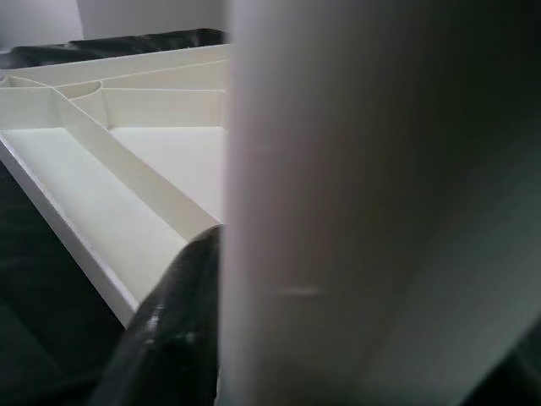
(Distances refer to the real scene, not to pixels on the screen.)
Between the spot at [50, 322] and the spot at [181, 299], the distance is 12.5 cm.
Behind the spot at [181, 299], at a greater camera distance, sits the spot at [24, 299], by 9.5 cm.
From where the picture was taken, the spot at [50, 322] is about 15.2 cm away.
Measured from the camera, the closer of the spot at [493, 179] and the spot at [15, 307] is the spot at [493, 179].
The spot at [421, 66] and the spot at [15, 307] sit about 18.6 cm from each other.
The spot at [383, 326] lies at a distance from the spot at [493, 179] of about 3.0 cm.
